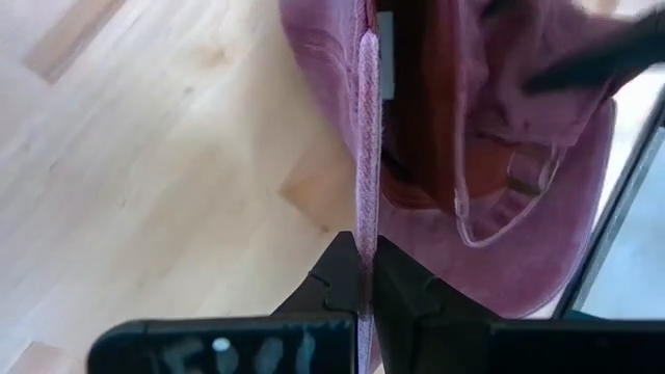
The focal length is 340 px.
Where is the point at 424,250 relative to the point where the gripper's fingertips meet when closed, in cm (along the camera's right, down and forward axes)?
(3.3, 1.0, 5.2)

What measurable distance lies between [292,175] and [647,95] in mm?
315

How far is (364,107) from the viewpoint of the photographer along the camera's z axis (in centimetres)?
7.9

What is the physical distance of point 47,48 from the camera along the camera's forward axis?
0.372ft

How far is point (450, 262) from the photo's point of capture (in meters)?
0.164

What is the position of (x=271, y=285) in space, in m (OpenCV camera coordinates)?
(-0.030, 0.044, 0.157)

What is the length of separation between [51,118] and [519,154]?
19.1 cm

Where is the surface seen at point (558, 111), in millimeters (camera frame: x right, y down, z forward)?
(100, -35, 150)

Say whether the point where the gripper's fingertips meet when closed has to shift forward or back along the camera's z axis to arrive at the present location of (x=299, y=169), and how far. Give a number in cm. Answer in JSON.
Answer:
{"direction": "forward", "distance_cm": 4.7}

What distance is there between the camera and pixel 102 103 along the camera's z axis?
4.79 inches

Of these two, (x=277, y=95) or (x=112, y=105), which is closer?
(x=112, y=105)

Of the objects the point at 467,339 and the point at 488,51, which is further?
the point at 488,51

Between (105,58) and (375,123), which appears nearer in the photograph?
(375,123)

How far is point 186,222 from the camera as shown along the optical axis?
138 millimetres

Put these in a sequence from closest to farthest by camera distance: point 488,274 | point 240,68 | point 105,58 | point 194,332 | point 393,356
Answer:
point 194,332
point 393,356
point 105,58
point 240,68
point 488,274

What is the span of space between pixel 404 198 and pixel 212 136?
3.48 inches

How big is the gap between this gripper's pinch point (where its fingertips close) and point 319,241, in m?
0.058

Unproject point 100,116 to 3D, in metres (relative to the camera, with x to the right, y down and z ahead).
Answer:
(-0.086, -0.027, 0.122)

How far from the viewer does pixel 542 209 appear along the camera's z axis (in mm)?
163

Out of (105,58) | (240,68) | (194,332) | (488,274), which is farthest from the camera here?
(488,274)

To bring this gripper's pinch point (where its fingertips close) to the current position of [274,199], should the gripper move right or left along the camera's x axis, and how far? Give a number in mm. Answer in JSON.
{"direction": "left", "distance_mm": 38}

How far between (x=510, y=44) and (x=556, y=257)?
4.14 inches

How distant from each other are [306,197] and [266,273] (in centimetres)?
3.9

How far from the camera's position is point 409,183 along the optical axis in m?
0.154

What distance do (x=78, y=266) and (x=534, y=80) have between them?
204 millimetres

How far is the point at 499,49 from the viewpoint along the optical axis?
15.5cm

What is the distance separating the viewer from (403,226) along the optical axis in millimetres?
159
